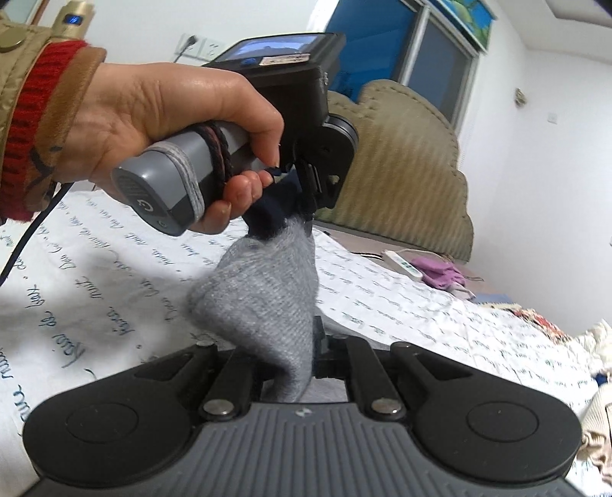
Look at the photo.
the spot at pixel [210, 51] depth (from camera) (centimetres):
84.0
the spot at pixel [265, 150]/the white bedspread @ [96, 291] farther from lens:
white bedspread @ [96, 291]
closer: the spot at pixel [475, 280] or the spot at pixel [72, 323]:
spot at pixel [72, 323]
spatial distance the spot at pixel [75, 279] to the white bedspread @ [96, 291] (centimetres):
3.5
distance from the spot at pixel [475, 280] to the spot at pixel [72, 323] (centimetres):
178.1
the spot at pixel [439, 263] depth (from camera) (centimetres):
107.4
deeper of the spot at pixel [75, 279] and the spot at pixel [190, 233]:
spot at pixel [190, 233]
